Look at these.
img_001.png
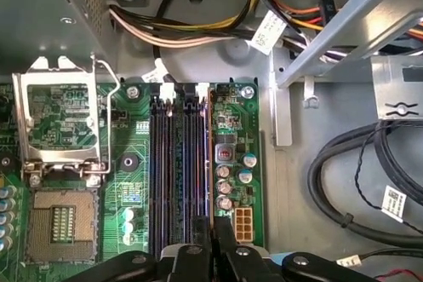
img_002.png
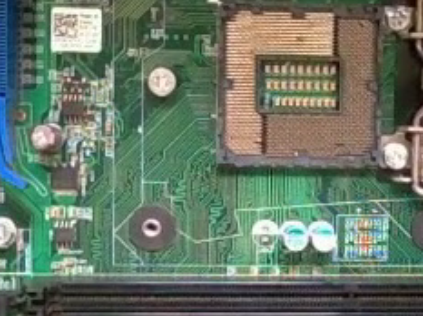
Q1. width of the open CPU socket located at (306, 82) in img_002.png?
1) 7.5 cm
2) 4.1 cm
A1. 2)

